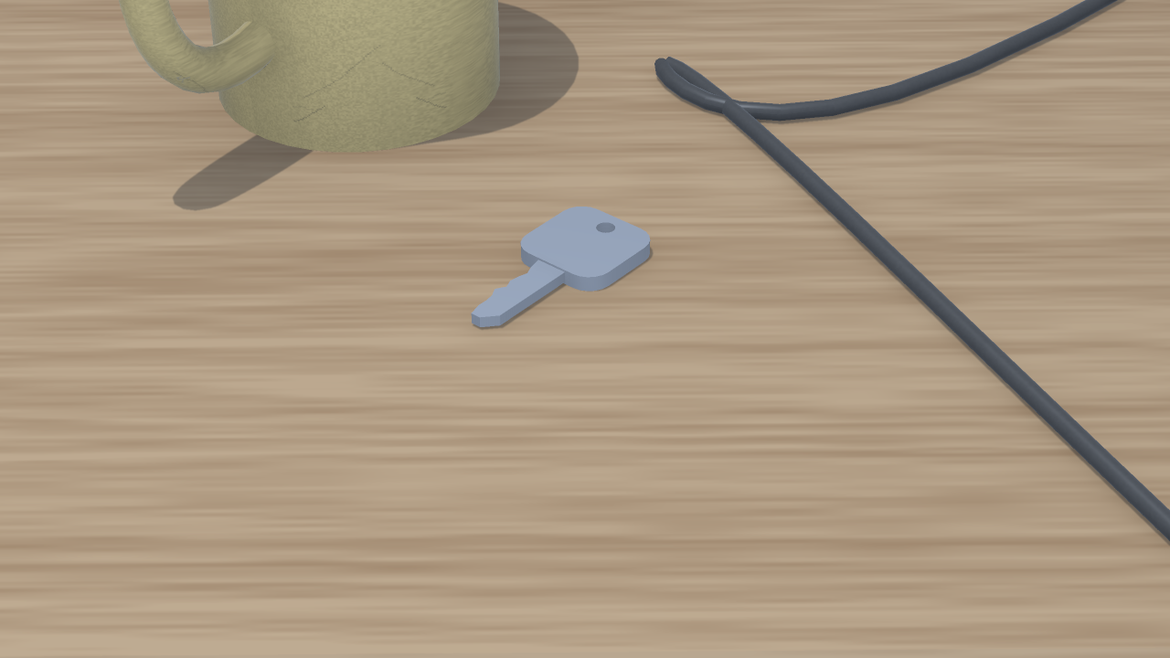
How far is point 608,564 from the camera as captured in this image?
1.211 ft

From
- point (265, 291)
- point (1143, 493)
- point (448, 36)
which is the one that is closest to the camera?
point (1143, 493)

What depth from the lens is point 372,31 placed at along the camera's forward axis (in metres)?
0.465

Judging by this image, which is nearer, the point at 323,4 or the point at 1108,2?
the point at 323,4

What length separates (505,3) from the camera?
540 millimetres

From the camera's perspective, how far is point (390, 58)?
47.0 centimetres

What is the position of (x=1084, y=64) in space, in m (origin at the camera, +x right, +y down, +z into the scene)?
(0.119, -0.063, 0.514)

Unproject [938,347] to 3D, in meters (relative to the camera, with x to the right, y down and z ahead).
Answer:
(0.069, 0.004, 0.420)

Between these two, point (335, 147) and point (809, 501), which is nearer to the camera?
point (809, 501)

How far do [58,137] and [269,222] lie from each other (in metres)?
0.063

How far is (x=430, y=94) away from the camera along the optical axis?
1.572ft

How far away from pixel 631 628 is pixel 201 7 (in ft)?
0.809

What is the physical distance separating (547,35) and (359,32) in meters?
0.074

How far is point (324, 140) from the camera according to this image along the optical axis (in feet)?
1.574

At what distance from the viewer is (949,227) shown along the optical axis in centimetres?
45.6

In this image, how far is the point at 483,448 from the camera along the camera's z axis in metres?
0.395

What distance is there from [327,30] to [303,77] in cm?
1.4
